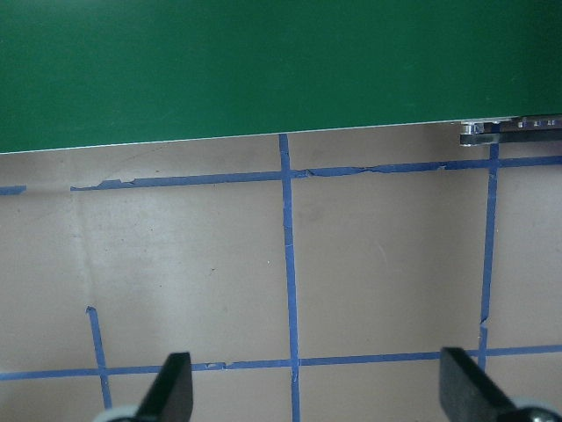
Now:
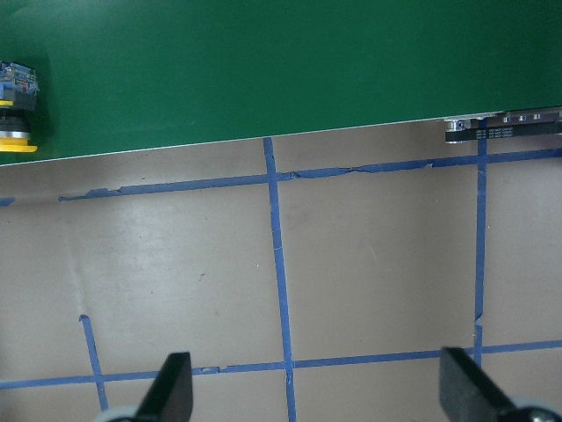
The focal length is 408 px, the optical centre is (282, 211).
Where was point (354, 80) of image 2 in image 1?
[375, 80]
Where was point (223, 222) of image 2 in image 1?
[235, 218]
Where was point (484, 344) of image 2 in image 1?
[489, 346]
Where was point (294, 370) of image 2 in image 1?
[300, 368]
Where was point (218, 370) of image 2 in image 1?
[224, 366]
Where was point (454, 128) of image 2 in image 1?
[469, 131]
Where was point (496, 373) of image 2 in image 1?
[499, 375]
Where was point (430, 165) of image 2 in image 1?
[443, 168]
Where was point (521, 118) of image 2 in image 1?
[535, 123]
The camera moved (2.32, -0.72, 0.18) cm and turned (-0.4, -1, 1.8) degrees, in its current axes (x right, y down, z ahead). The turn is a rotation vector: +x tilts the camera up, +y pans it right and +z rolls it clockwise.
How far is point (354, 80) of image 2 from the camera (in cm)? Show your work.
Same point in image 1: (375, 80)
Lens distortion: small
With the camera's turn undone = (375, 80) rotated by (0.4, 1, -1.8) degrees = (379, 73)
Parallax in x = 379 - 354 = 25 px
Pixels from centre = 379 - 282 = 97 px
Depth = (focal length · move right - pixels from centre · move ahead) / parallax = (408 · 2.32 - 97 · 0.18) / 25 = (946.56 - 17.46) / 25 = 929.1 / 25 = 37.2 cm
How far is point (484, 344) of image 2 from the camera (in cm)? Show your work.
Same point in image 1: (489, 346)
Lens distortion: small
With the camera's turn undone = (489, 346) rotated by (0.4, 1, -1.8) degrees = (502, 337)
Parallax in x = 502 - 484 = 18 px
Pixels from centre = 502 - 282 = 220 px
Depth = (focal length · move right - pixels from centre · move ahead) / parallax = (408 · 2.32 - 220 · 0.18) / 18 = (946.56 - 39.6) / 18 = 906.96 / 18 = 50.4 cm
